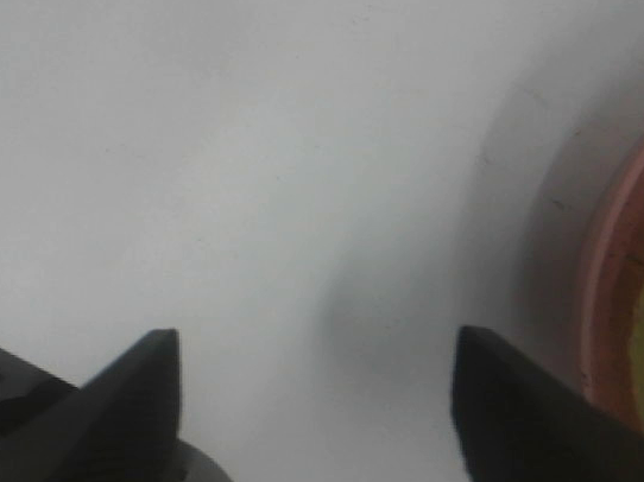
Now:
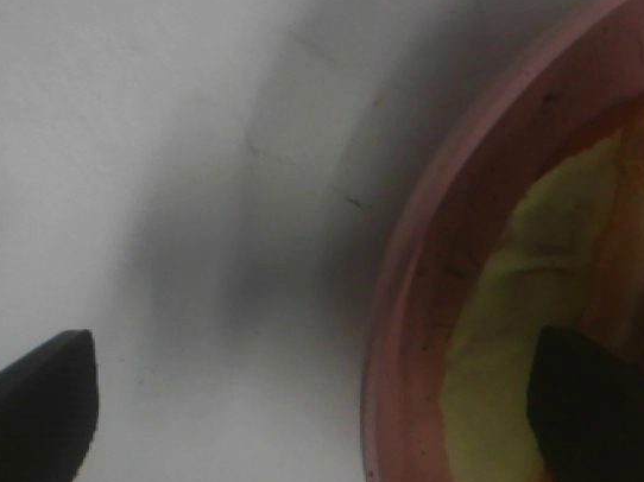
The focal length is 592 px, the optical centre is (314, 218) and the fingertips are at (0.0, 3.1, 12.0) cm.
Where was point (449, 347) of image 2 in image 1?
[637, 306]
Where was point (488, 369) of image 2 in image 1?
out of view
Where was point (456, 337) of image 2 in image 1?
[642, 298]
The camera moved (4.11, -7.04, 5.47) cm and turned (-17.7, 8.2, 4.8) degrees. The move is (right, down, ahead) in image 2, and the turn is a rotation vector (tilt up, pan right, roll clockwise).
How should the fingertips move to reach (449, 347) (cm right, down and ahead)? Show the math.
Same point in image 1: (637, 306)
Lens distortion: small
Without the rotation = (637, 306) rotated by (17.7, -8.2, -4.8) degrees = (535, 99)
Parallax in y = 99 − 347 = -248 px
Pixels from centre = 99 − 218 = -119 px
Depth = (focal length × move down − pixels from centre × move ahead) ÷ parallax = (592 × (-7.04) − (-119) × 5.47) ÷ (-248) = (-4167.68 − (-650.93)) ÷ (-248) = -3516.75 ÷ (-248) = 14.2 cm
Right of the camera = (x − centre x) × depth ÷ focal length = (449 − 314) × 14.2 ÷ 592 = 3.2 cm
Down from the camera = (y − centre y) × depth ÷ focal length = (347 − 218) × 14.2 ÷ 592 = 3.1 cm
Offset = (right, down, depth) − fingertips = (3.2, 3.1, 14.2) − (0.0, 3.1, 12.0) = (3.2, 0.0, 2.2) cm
Between the fingers? no
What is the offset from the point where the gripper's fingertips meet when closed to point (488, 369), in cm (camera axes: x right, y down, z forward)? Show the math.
Same point in image 1: out of view, so can't triangulate
Depth ≈ 14.0 cm
Right of the camera = (x − centre x) × depth ÷ focal length = (488 − 314) × 14.0 ÷ 592 = 4.1 cm
Down from the camera = (y − centre y) × depth ÷ focal length = (369 − 218) × 14.0 ÷ 592 = 3.6 cm
Offset = (right, down, depth) − fingertips = (4.1, 3.6, 14.0) − (0.0, 3.1, 12.0) = (4.1, 0.5, 2.0) cm
Between the fingers? no
